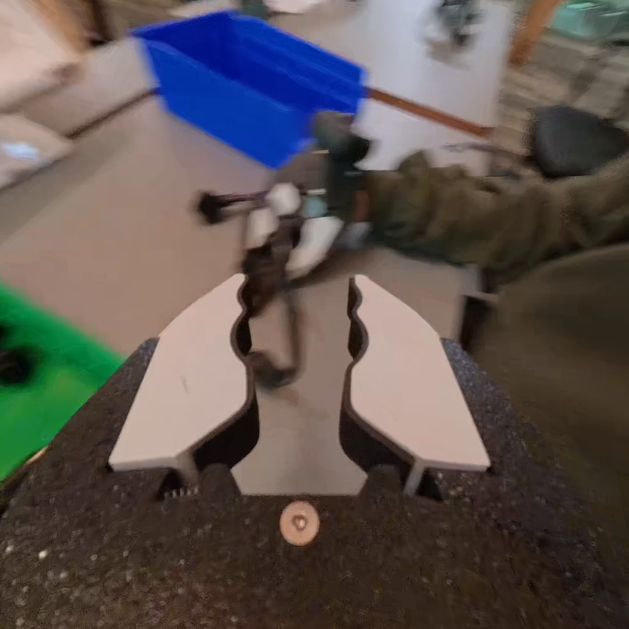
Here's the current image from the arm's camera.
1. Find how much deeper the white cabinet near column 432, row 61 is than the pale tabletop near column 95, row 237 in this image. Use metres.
~0.444 metres
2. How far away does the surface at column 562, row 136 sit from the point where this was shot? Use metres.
~1.153 metres
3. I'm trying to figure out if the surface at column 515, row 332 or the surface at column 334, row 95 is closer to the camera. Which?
the surface at column 515, row 332
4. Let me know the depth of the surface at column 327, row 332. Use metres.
~0.350 metres
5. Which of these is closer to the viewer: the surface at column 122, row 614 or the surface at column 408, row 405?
the surface at column 122, row 614
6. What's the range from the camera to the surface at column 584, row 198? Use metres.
~0.373 metres
